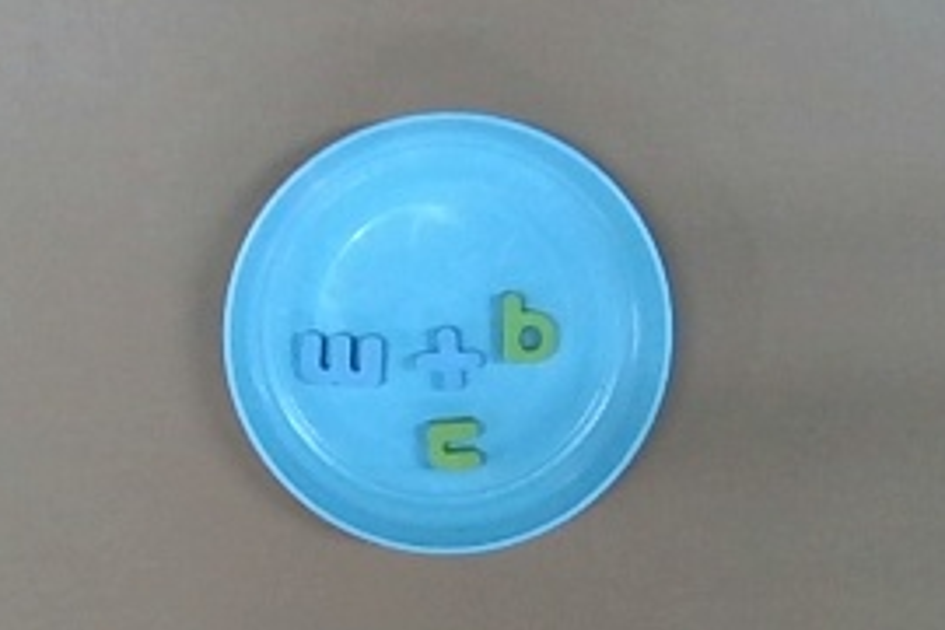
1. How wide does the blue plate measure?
Around 198 mm
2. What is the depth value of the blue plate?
Around 623 mm
